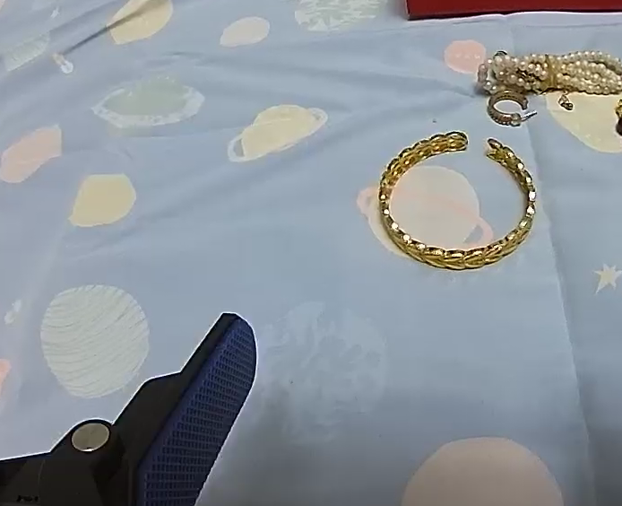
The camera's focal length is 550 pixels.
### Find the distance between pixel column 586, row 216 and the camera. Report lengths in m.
0.182 metres

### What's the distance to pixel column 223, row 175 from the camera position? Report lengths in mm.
237 millimetres

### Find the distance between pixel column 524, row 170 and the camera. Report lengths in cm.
19.5 centimetres

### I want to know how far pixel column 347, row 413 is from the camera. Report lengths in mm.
173 millimetres

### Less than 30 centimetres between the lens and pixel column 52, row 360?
Yes

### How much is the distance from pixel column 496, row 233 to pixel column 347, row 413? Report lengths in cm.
8.1 centimetres

